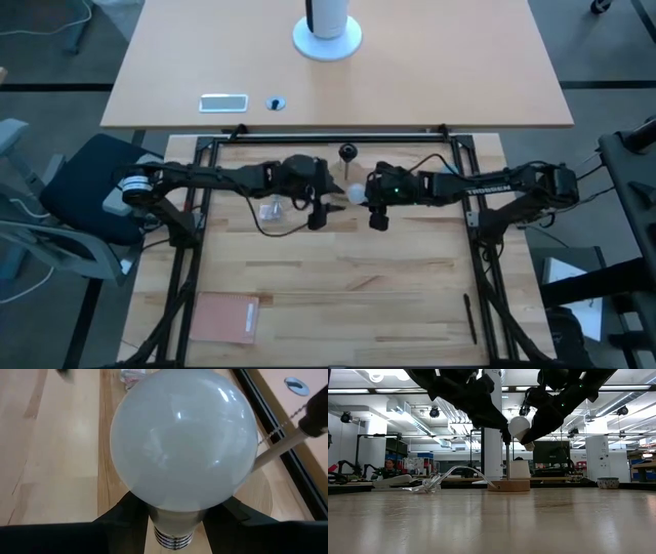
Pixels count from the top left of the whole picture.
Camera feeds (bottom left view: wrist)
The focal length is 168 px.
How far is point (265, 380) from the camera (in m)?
0.436
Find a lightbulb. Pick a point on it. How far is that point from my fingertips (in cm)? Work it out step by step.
Where the fingertips would meet: pixel (179, 488), depth ≈ 10.9 cm
Lightbulb: pixel (184, 441), depth ≈ 5.7 cm
Ahead = object depth - fingertip depth = 5.7 - 10.9 = -5.2 cm
Right of the fingertips ≈ -0.3 cm
Down from the fingertips ≈ -2.5 cm
Distance = sqrt(ahead^2 + right^2 + down^2) = sqrt((-5.2)^2 + (-0.3)^2 + (-2.5)^2) = 5.8 cm
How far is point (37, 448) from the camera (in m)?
0.233
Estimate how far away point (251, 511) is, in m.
0.068
